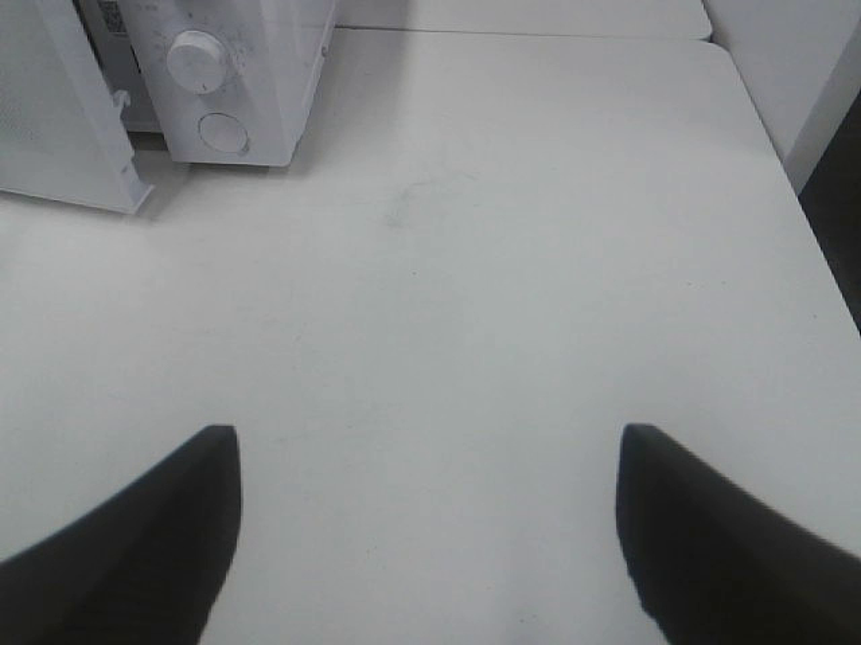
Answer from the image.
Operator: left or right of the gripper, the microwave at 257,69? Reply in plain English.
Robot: To center on the microwave at 257,69, the arm must translate left.
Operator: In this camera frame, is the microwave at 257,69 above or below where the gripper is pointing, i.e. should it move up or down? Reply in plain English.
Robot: In the wrist camera frame, the gripper points at the microwave at 257,69 by going up.
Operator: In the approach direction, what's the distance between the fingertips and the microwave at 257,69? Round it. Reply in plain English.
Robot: Only counting the approach direction, the microwave at 257,69 is forward of the fingertip plane by 0.38 metres.
